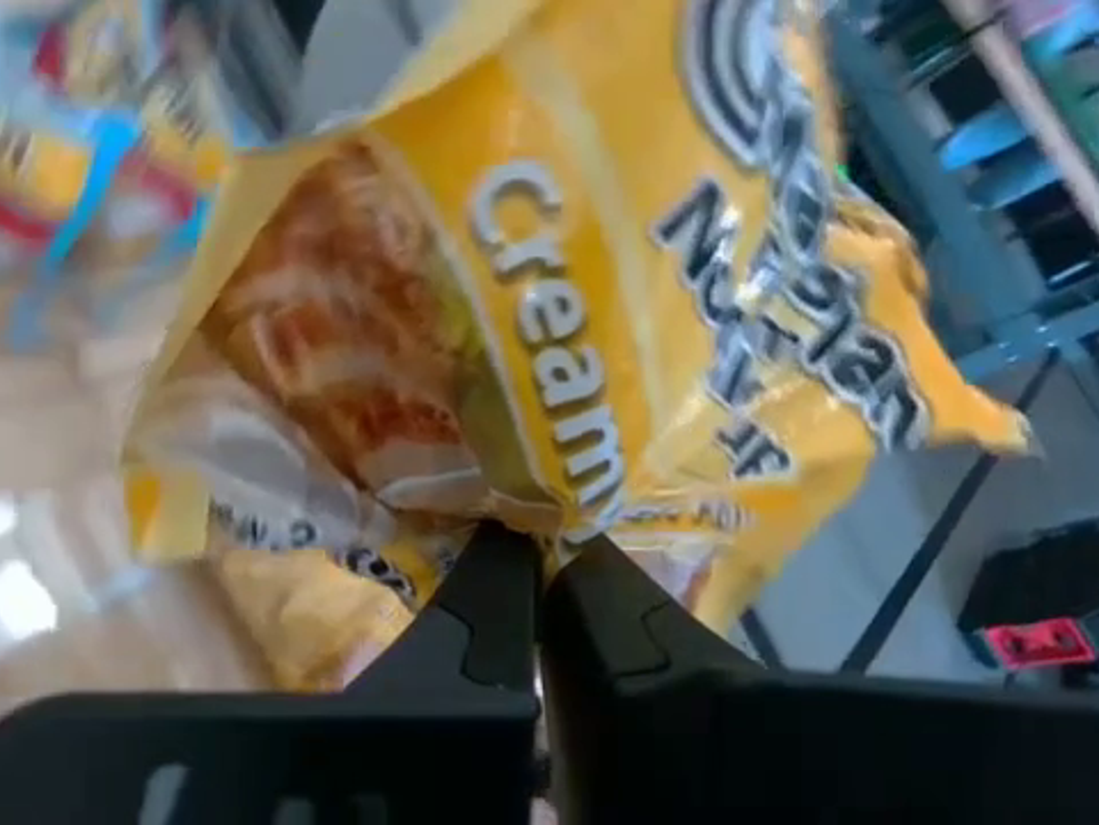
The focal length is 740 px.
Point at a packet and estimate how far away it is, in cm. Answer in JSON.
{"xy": [550, 319], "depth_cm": 8.4}
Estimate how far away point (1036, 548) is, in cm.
222.6
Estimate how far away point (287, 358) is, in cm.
9.7
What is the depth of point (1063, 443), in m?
2.967
